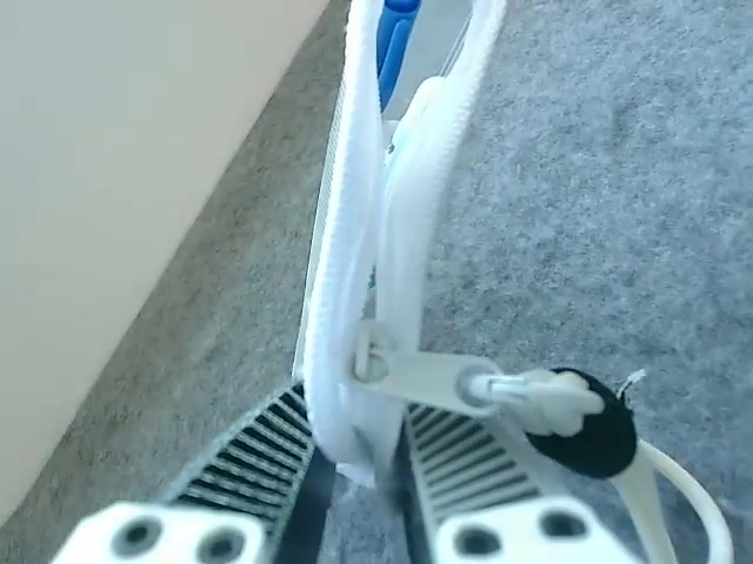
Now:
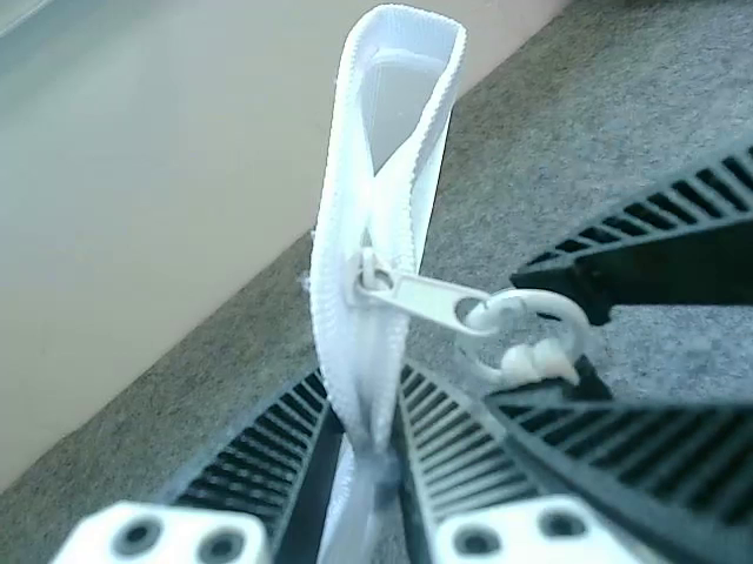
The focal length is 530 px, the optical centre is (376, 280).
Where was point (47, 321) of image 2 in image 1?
out of view
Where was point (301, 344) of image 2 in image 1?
[205, 350]
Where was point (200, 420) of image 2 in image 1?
[130, 457]
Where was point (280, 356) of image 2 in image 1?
[189, 369]
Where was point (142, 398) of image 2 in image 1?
[71, 456]
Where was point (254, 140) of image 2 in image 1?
[89, 162]
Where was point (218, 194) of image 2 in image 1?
[72, 229]
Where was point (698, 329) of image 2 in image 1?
[540, 215]
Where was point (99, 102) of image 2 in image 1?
out of view
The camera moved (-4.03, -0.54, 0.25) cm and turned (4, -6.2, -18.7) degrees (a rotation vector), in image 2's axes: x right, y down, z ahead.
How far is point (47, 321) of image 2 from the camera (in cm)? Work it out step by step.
In image 1: out of view, so can't triangulate
Depth ≈ 41.1 cm
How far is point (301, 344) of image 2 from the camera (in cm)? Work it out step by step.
In image 1: (205, 350)
Lens distortion: small
With the camera's turn undone = (205, 350) rotated by (-4, 6.2, 18.7) degrees = (246, 336)
Parallax in x = 246 − 301 = -55 px
Pixels from centre = 246 − 376 = -130 px
Depth = (focal length × move right − pixels from centre × move ahead) ÷ parallax = (530 × (-4.03) − (-130) × 0.25) ÷ (-55) = (-2135.9 − (-32.5)) ÷ (-55) = -2103.4 ÷ (-55) = 38.2 cm
